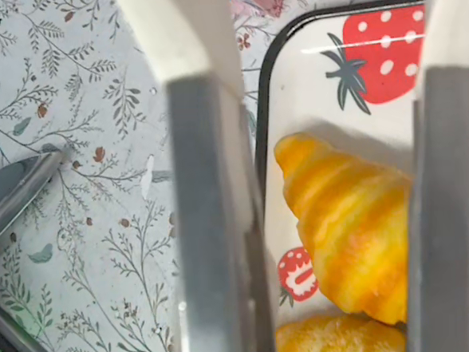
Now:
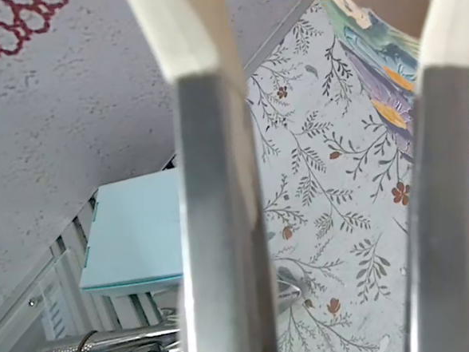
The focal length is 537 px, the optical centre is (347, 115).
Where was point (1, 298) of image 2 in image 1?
out of view
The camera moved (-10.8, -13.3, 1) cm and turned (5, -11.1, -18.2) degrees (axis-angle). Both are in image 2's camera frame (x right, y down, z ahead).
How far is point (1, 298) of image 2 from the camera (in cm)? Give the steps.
Match in image 1: out of view, so can't triangulate
Depth by eye ≈ 64.8 cm
